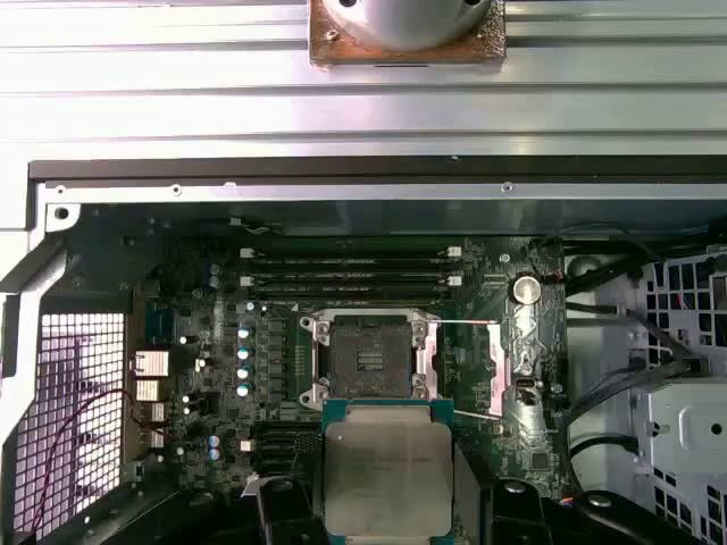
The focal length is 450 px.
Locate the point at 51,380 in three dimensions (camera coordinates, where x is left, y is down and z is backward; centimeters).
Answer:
(16.1, 5.4, -23.2)

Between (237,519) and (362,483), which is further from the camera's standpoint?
(362,483)

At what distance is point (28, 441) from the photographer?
21.9cm

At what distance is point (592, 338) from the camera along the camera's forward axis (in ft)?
1.116

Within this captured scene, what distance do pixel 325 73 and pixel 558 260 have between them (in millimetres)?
236

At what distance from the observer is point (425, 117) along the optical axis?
0.364 m

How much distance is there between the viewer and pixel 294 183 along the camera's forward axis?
18.6 centimetres

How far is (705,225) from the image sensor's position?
0.982ft

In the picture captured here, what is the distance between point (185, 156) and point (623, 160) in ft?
1.029

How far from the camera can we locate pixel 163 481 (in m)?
0.319

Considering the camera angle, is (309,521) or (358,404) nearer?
(309,521)

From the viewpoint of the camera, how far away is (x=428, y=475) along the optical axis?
0.149 meters

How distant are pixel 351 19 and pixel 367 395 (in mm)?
282

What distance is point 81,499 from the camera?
25.6 cm

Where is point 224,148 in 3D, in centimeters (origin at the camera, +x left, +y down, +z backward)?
(11.1, -10.5, -36.6)

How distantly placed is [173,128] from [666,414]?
39.5 centimetres

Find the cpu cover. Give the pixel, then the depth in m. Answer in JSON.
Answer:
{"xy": [498, 384], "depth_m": 0.322}

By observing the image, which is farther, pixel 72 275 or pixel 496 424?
pixel 496 424
